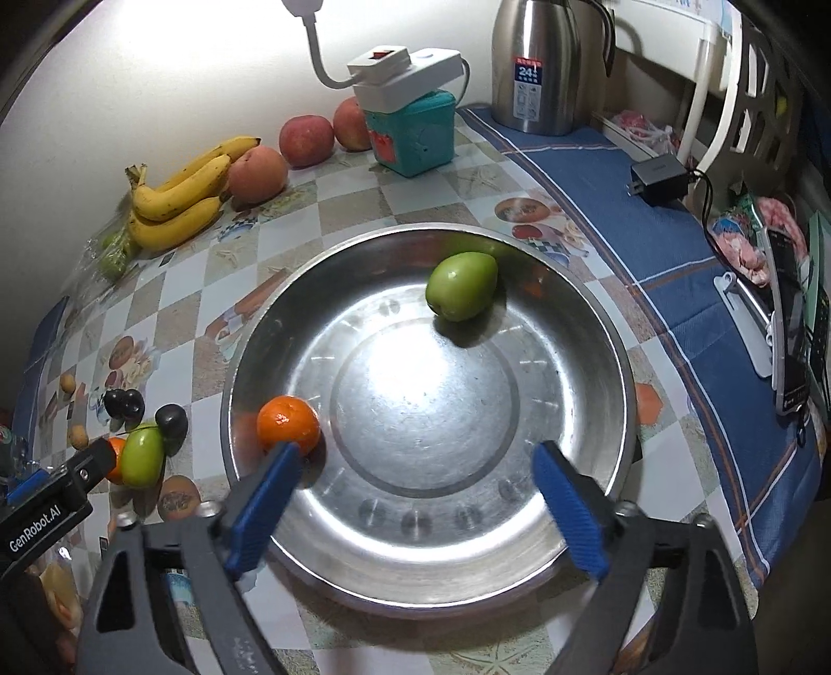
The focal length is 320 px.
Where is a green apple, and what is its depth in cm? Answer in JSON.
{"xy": [463, 282], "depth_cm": 18.6}
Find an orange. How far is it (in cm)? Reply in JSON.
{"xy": [286, 418], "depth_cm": 16.2}
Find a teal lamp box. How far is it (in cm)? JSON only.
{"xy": [414, 137], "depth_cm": 25.7}
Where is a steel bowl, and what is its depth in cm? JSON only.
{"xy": [416, 512], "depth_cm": 16.0}
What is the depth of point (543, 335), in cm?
19.6
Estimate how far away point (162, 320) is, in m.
0.25
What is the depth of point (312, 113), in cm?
34.2
